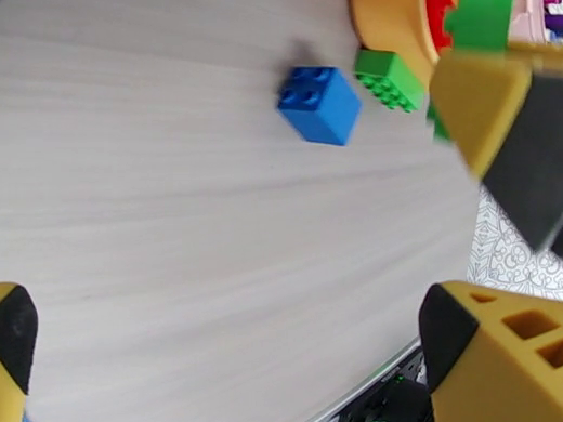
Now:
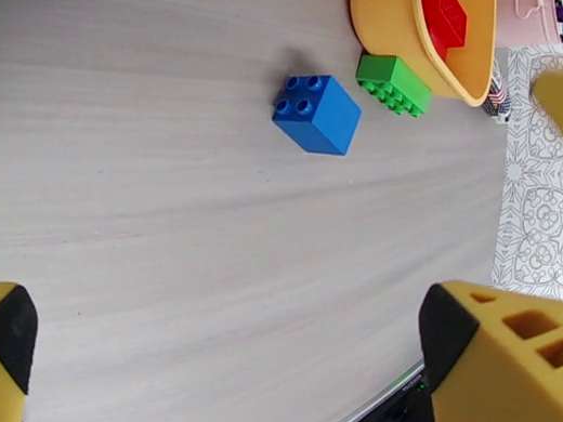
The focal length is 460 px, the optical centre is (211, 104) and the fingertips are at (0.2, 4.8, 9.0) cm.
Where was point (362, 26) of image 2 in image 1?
[363, 21]
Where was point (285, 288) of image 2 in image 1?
[281, 275]
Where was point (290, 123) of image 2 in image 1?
[296, 112]
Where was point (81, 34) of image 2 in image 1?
[98, 15]
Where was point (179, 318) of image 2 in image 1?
[179, 303]
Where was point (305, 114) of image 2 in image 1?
[311, 104]
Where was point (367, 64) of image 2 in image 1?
[365, 58]
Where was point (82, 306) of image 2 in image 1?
[88, 290]
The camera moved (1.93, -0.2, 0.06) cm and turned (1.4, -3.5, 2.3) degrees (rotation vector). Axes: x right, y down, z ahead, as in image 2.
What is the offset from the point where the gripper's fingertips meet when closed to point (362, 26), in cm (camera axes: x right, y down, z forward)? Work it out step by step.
In image 1: (363, 21)
Lens distortion: small
Corrected for the turn = (363, 21) rotated by (-1.4, 3.5, -2.3) degrees = (391, 24)
Shift in x = 391 − 362 = 29 px
Pixels from centre = 391 − 211 = 180 px
Depth = (focal length × move right − pixels from centre × move ahead) ÷ shift = (460 × 1.93 − 180 × 0.06) ÷ 29 = (887.8 − 10.8) ÷ 29 = 877 ÷ 29 = 30.2 cm
Right of the camera ≈ 10.5 cm
Down from the camera ≈ -5.4 cm
Offset = (right, down, depth) − fingertips = (10.5, -5.4, 30.2) − (0.2, 4.8, 9.0) = (10.3, -10.2, 21.2) cm
If I closed now, would that point be between the fingertips? no
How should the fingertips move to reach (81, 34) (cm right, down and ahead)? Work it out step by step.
In image 1: (98, 15)
Lens distortion: small
Corrected for the turn = (98, 15) rotated by (-1.4, 3.5, -2.3) degrees = (125, 32)
Shift in x = 125 − 81 = 44 px
Pixels from centre = 125 − 211 = -86 px
Depth = (focal length × move right − pixels from centre × move ahead) ÷ shift = (460 × 1.93 − (-86) × 0.06) ÷ 44 = (887.8 − (-5.16)) ÷ 44 = 892.96 ÷ 44 = 20.3 cm
Right of the camera ≈ -6.0 cm
Down from the camera ≈ -3.2 cm
Offset = (right, down, depth) − fingertips = (-6.0, -3.2, 20.3) − (0.2, 4.8, 9.0) = (-6.2, -8.0, 11.3) cm
If I closed now, would that point be between the fingertips? no
